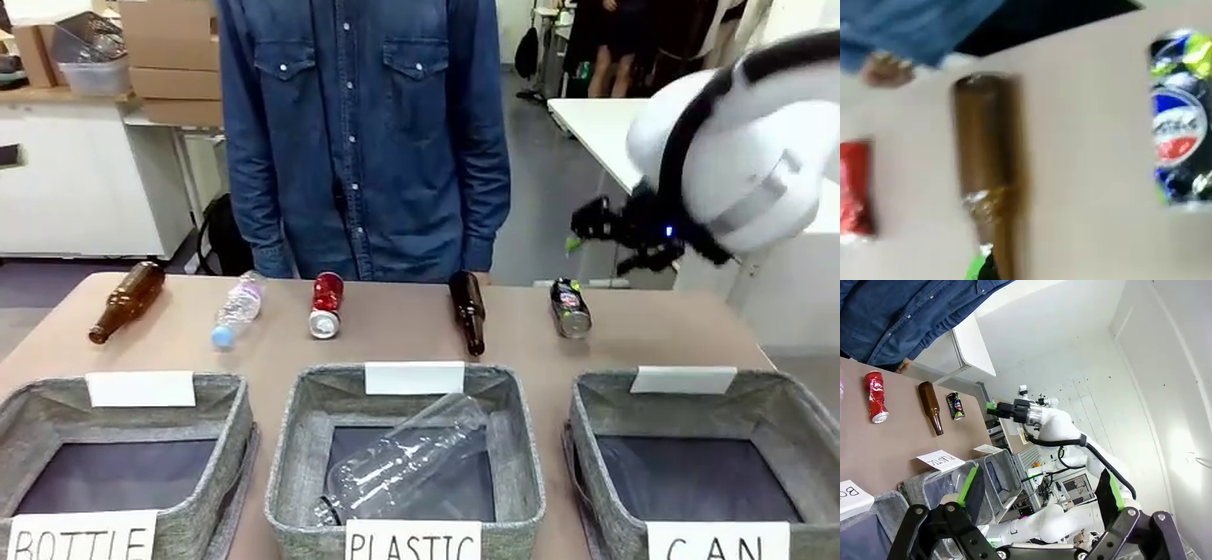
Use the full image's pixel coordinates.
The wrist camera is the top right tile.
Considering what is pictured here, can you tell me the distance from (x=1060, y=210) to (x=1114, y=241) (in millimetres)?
46

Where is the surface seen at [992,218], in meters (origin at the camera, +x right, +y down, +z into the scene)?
(-0.026, 0.058, 0.302)

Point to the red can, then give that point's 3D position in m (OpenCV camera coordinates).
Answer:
(851, 189), at (-0.211, 0.056, 0.465)

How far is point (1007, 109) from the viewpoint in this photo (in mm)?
320

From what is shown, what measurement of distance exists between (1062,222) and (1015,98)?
4.04 inches

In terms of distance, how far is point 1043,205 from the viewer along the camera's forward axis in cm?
28.5

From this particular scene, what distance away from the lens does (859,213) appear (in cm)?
46.6

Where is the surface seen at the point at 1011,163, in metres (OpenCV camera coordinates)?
(-0.011, 0.017, 0.309)

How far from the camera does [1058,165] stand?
28.0 centimetres

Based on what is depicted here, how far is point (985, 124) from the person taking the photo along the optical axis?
0.315 m

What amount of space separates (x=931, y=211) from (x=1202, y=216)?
0.247 meters

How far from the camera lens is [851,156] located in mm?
475

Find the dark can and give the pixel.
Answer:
(1188,120)

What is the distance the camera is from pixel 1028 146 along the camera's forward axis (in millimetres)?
301

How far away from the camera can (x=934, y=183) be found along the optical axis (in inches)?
14.71

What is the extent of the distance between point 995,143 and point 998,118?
0.067 feet
